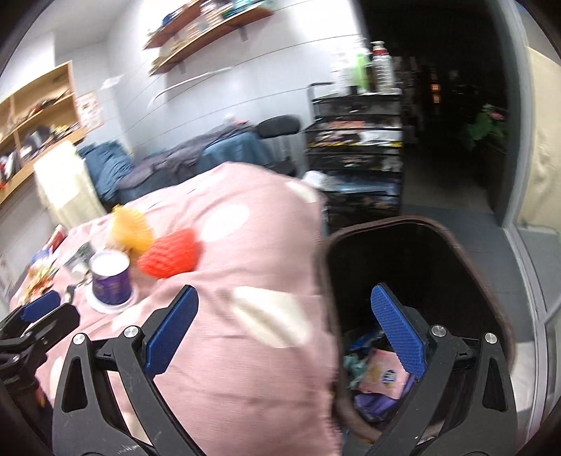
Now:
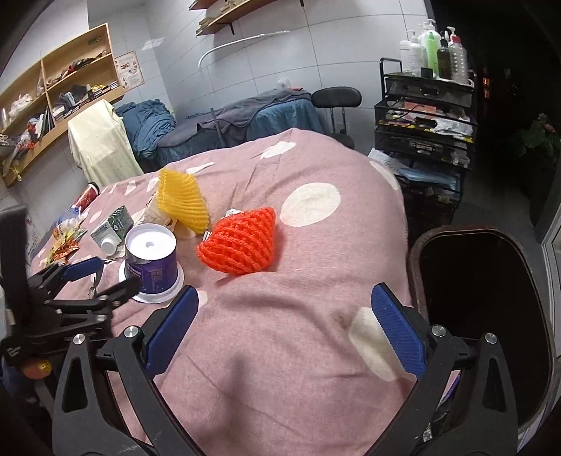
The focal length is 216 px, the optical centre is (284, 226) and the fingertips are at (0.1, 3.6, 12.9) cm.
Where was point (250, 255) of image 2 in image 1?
[173, 261]
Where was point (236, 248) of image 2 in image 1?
[163, 258]
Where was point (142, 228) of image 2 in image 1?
[102, 254]
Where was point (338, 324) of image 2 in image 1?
[222, 298]
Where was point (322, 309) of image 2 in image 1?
[212, 289]
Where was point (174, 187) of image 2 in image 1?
[125, 221]
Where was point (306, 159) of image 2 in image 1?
[227, 188]
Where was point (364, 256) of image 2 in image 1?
[257, 254]
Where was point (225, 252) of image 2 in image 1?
[156, 261]
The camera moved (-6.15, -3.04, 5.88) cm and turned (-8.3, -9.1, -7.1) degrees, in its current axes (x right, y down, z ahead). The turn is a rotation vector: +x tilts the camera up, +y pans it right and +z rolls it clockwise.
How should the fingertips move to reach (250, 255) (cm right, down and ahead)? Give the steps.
Match in image 1: (173, 261)
Lens distortion: too large to triangulate
Depth ≈ 17.5 cm
Right of the camera = (x - centre x) · depth / focal length = (250 - 284) · 17.5 / 216 = -2.8 cm
Down from the camera = (y - centre y) · depth / focal length = (255 - 226) · 17.5 / 216 = 2.3 cm
Offset = (right, down, depth) - fingertips = (-2.8, 2.3, 17.5) - (0.1, 3.6, 12.9) = (-2.9, -1.3, 4.6) cm
Would the fingertips close on that exact spot? no
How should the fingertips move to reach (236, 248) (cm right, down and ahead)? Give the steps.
Match in image 1: (163, 258)
Lens distortion: too large to triangulate
Depth ≈ 17.4 cm
Right of the camera = (x - centre x) · depth / focal length = (236 - 284) · 17.4 / 216 = -3.9 cm
Down from the camera = (y - centre y) · depth / focal length = (248 - 226) · 17.4 / 216 = 1.8 cm
Offset = (right, down, depth) - fingertips = (-3.9, 1.8, 17.4) - (0.1, 3.6, 12.9) = (-4.0, -1.8, 4.5) cm
Would the fingertips close on that exact spot? no
